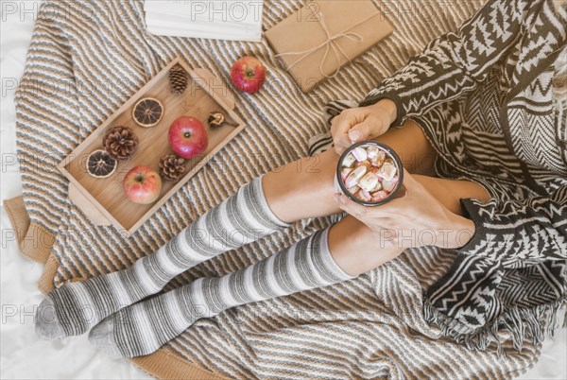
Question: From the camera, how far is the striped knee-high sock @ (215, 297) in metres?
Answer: 1.27

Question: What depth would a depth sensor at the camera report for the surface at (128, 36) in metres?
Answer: 1.39

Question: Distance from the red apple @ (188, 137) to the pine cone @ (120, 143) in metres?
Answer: 0.12

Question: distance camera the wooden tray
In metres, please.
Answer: 1.34

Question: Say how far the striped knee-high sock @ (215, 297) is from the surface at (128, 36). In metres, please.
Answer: 0.54

